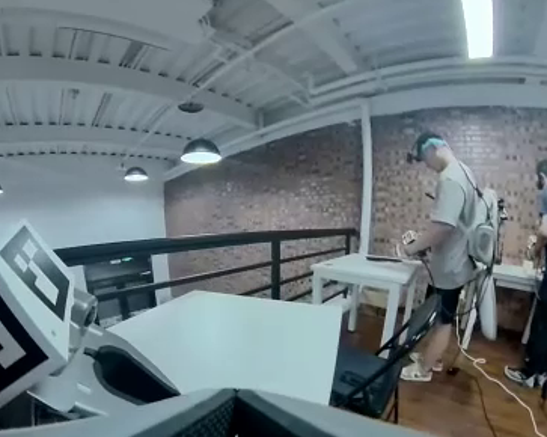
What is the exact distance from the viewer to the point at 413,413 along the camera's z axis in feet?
3.10

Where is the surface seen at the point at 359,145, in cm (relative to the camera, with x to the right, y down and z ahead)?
(107.9, -94.2, 292.1)

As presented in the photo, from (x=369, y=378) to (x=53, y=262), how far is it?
0.85m

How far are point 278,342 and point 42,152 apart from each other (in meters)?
6.33

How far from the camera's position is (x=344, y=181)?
3.05 meters

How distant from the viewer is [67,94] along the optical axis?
232.3 centimetres

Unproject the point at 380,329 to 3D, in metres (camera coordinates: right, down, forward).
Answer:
(1.121, 1.056, 2.058)

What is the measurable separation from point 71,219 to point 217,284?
3.84 meters

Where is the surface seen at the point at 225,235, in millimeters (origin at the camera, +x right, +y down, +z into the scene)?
(-284, 98, 1341)

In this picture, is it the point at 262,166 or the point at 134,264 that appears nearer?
the point at 262,166

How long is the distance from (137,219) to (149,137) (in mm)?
2328

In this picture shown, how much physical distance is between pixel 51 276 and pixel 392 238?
9.790 feet

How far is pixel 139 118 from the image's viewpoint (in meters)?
3.60

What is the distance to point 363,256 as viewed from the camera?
188.0cm

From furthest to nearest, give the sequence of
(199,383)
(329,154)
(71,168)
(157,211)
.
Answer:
(157,211)
(71,168)
(329,154)
(199,383)

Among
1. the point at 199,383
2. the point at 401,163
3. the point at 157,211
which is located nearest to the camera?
the point at 199,383

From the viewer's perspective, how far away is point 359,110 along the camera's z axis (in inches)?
112.98

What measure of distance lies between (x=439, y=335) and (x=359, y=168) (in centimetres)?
215.8

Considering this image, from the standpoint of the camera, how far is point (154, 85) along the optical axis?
2.51m

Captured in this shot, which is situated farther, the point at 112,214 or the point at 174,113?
the point at 112,214

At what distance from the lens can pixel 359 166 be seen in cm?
292.3

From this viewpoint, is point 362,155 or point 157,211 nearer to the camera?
point 362,155

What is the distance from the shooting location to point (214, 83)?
2.98 m
